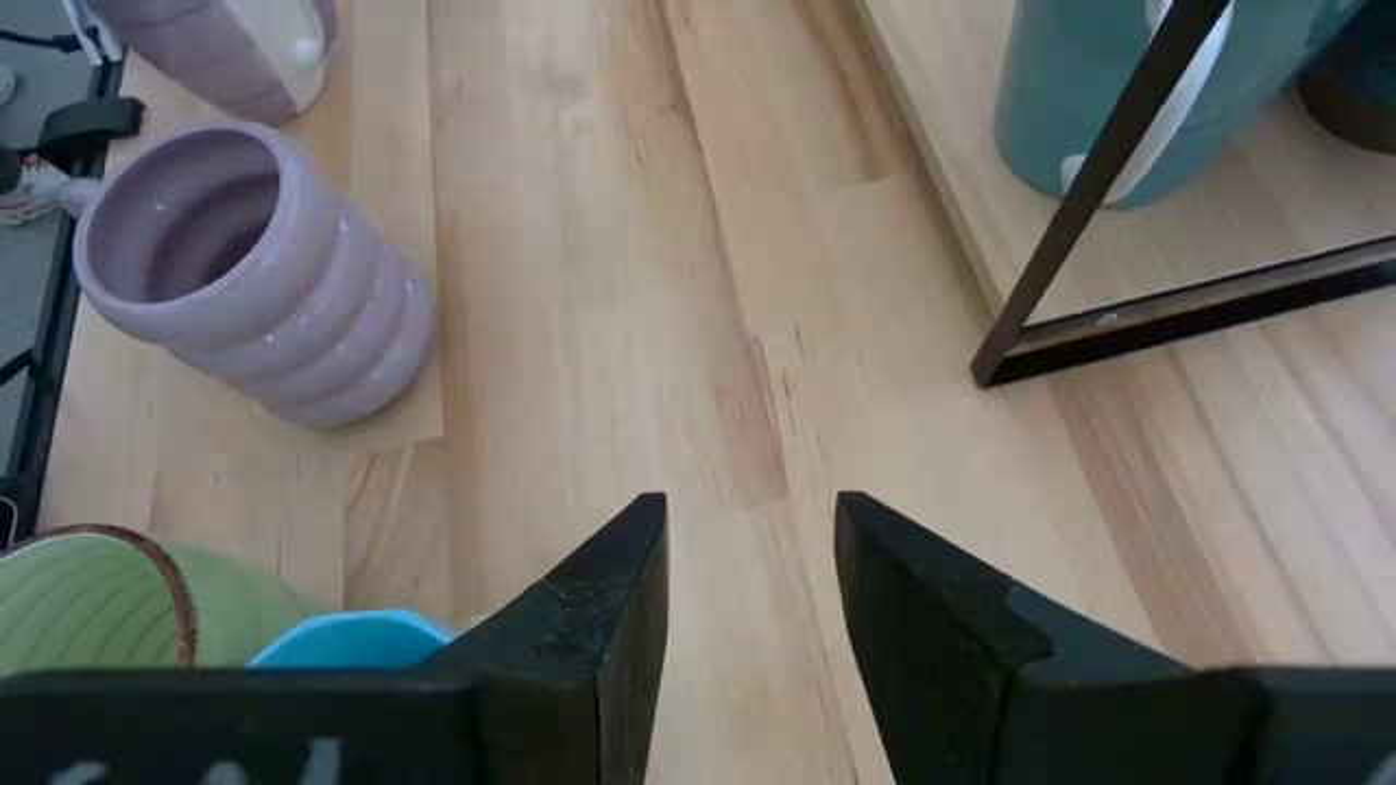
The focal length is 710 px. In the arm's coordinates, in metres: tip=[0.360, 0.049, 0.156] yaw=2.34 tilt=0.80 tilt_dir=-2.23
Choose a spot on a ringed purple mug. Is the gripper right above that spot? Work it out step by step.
Ringed purple mug: at (210, 208)
Going straight down, the gripper lands at: (790, 639)
Offset right in the image ≈ -0.210 m
Offset up in the image ≈ 0.149 m
Image right, in the arm's axes = (cos(yaw), sin(yaw)) = (cos(2.34), sin(2.34)) = (-0.696, 0.718)
Image up, in the arm's axes = (-sin(yaw), cos(yaw)) = (-0.718, -0.696)
Move = offset right × image right + offset up × image up = -0.210 × (-0.696, 0.718) + 0.149 × (-0.718, -0.696) = (0.039, -0.254) m
Target = tip + move = (0.360, 0.049) + (0.039, -0.254) = (0.399, -0.205) m
Length of the move = √(0.039² + (-0.254)²) = 0.257 m
Lined up (within 0.02 m)? 0.257 ≥ 0.02, so no
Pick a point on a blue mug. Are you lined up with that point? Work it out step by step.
Blue mug: at (1078, 42)
Going straight down, the gripper lands at: (790, 639)
Offset right in the image ≈ 0.099 m
Offset up in the image ≈ 0.158 m
Image right, in the arm's axes = (cos(yaw), sin(yaw)) = (cos(2.34), sin(2.34)) = (-0.696, 0.718)
Image up, in the arm's axes = (-sin(yaw), cos(yaw)) = (-0.718, -0.696)
Move = offset right × image right + offset up × image up = 0.099 × (-0.696, 0.718) + 0.158 × (-0.718, -0.696) = (-0.182, -0.039) m
Target = tip + move = (0.360, 0.049) + (-0.182, -0.039) = (0.178, 0.010) m
Length of the move = √((-0.182)² + (-0.039)²) = 0.186 m
Lined up (within 0.02 m)? 0.186 ≥ 0.02, so no
